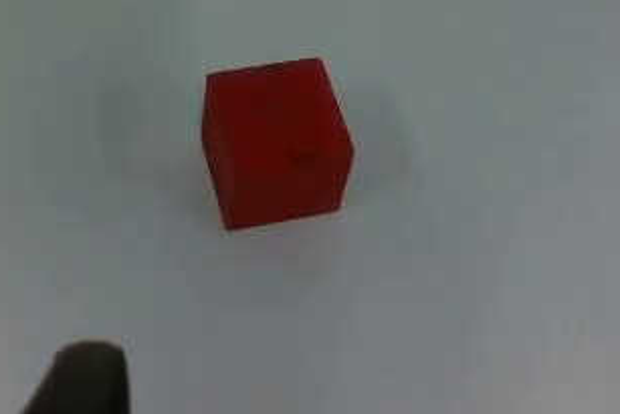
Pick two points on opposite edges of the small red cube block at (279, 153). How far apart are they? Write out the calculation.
True size: about 6.5 cm
Endpoints: (264, 68), (291, 219)
Size in pixels = sqrt((291 - 264)^2 + (219 - 68)^2) = 153 px
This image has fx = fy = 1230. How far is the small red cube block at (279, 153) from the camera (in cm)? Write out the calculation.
Distance from the camera = focal length * true size / size in pixels = 1230 * 6.5 / 153 = 52.3 cm
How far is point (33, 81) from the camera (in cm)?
56.6
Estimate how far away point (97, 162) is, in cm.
53.9
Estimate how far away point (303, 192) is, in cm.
50.6
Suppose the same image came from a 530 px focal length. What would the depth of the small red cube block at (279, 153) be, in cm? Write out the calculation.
Distance from the camera = focal length * true size / size in pixels = 530 * 6.5 / 153 = 22.5 cm
